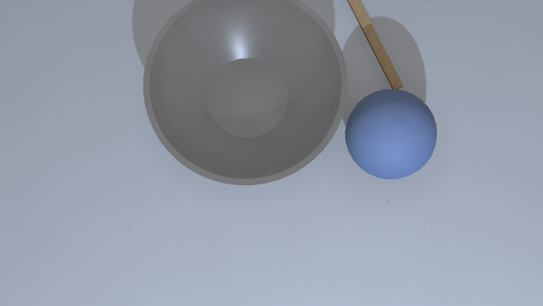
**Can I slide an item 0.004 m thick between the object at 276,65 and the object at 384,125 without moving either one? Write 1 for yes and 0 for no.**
1

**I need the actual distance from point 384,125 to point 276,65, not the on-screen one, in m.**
0.113

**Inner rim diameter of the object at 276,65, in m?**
0.139

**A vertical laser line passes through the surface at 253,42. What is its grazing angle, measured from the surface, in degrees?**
47

